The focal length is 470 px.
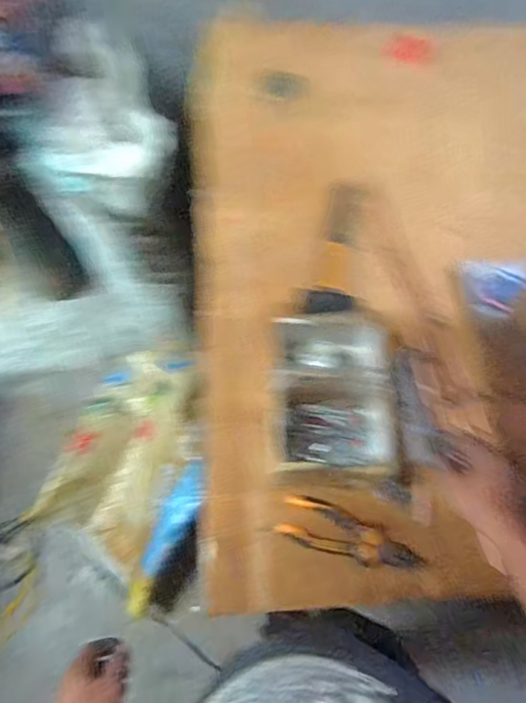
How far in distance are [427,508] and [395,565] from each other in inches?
3.53

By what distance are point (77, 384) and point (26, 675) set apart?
80.0cm

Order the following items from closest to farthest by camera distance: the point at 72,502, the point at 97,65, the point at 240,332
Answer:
the point at 240,332 < the point at 97,65 < the point at 72,502

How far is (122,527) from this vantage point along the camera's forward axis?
1363mm

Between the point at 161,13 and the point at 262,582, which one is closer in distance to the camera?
the point at 262,582

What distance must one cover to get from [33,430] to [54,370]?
198mm

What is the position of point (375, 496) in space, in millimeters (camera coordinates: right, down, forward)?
(152, 195, 622)

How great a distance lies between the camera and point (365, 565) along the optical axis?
57.4 cm

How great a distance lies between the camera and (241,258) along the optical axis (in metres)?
0.79

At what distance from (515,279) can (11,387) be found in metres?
1.41

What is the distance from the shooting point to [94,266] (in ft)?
4.74

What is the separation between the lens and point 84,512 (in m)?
1.36

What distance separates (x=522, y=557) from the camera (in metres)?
0.46

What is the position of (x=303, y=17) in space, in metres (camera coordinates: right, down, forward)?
(0.088, -0.713, 1.019)

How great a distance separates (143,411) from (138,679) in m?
0.73

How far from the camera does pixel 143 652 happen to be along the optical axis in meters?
1.30

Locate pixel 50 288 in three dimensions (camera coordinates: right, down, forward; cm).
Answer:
(-66.1, -19.6, 149.0)

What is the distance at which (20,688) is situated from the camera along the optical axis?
3.903 ft

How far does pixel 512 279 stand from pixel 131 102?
0.93m

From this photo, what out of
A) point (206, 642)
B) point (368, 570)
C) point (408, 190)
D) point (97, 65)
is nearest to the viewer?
point (368, 570)

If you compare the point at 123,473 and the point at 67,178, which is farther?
the point at 123,473

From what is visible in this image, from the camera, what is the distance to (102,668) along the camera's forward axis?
53.5cm

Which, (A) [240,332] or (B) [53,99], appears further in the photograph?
(B) [53,99]
